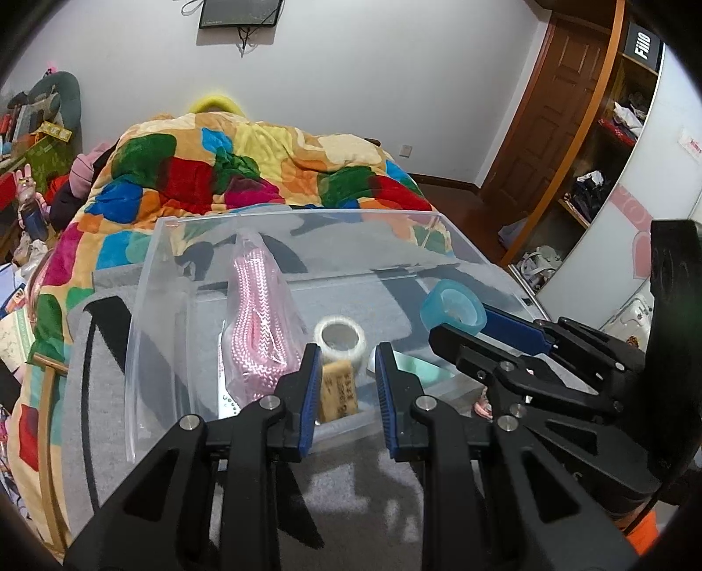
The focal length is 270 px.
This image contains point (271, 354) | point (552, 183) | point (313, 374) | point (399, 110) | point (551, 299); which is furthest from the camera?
point (399, 110)

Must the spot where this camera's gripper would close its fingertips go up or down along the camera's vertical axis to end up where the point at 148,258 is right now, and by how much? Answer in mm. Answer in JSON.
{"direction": "up", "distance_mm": 50}

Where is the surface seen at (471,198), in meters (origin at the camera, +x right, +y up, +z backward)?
(1.072, 0.757, -2.145)

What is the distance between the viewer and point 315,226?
212 millimetres

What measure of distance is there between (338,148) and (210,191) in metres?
0.382

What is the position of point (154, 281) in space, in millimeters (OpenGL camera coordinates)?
(-116, 1, -128)

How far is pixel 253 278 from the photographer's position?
144 mm

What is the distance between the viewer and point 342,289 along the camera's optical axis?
25.5 cm

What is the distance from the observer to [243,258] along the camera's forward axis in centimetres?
15.1

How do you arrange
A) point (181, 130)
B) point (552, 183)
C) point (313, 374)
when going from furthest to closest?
point (552, 183) → point (181, 130) → point (313, 374)

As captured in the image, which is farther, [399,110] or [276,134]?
[399,110]

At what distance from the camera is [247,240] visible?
155 millimetres

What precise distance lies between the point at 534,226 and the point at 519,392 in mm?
1432

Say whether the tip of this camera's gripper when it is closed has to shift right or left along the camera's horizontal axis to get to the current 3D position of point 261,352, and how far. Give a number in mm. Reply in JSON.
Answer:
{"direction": "left", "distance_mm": 42}

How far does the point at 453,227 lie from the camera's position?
0.242m

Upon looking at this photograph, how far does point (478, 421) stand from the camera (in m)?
0.070

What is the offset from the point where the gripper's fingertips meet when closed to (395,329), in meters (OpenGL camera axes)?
(0.039, -0.005, -0.102)

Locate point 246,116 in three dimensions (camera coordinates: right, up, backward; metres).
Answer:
(-0.601, 0.963, -1.252)

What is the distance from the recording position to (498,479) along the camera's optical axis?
50mm

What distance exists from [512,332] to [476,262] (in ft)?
0.313

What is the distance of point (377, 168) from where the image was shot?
70.6 cm

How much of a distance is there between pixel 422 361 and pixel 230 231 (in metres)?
0.176

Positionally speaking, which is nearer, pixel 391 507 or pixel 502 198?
pixel 391 507

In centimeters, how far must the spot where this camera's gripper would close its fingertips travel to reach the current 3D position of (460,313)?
6.8

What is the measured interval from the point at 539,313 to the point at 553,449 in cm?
30.6

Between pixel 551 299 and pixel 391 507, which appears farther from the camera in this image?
pixel 551 299

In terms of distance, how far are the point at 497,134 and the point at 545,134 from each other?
512mm
